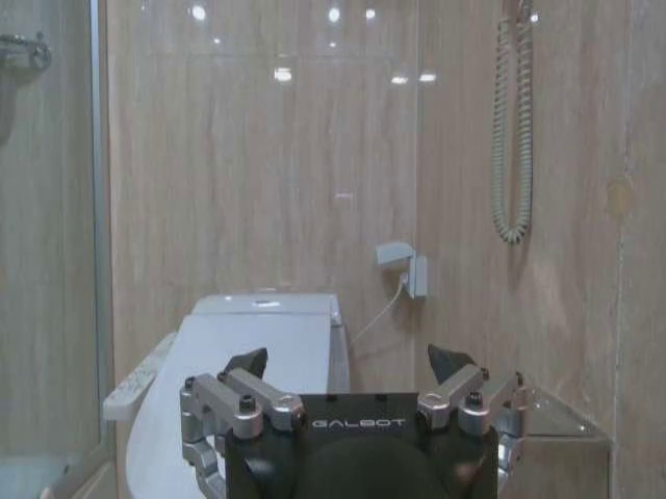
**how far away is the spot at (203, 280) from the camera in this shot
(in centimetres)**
105.1 cm from the camera.

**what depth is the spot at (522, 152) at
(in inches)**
That's 18.7 in.

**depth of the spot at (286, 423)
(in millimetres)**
The spot at (286, 423) sits about 116 mm away.

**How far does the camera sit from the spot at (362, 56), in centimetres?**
Roughly 106.7 cm.

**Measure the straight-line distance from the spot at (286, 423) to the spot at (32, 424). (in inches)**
I'd say 45.2 in.

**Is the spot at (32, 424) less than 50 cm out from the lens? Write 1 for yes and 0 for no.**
0

